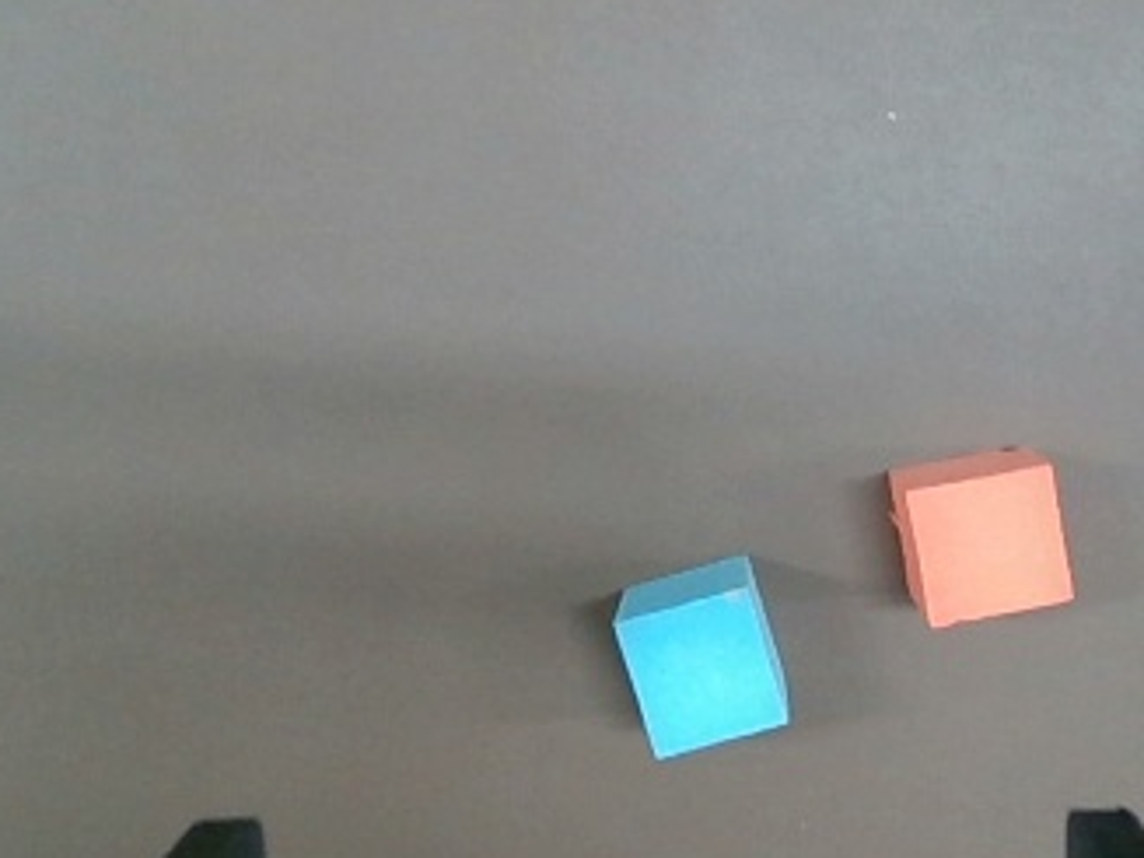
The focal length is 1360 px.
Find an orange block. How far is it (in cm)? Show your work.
Location: (981, 516)
Opposite edges: (903, 550), (1061, 522)
Size in pixels = sqrt((1061 - 903)^2 + (550 - 522)^2) = 160 px
Real size: about 6.6 cm
Depth = focal length * real size / size in pixels = 1360 * 6.6 / 160 = 56.1 cm
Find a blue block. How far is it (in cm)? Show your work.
Location: (694, 632)
Opposite edges: (677, 577), (725, 742)
Size in pixels = sqrt((725 - 677)^2 + (742 - 577)^2) = 172 px
Real size: about 7.1 cm
Depth = focal length * real size / size in pixels = 1360 * 7.1 / 172 = 56.1 cm
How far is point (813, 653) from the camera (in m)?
0.620
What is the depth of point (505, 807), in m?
0.623
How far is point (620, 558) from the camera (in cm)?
61.5
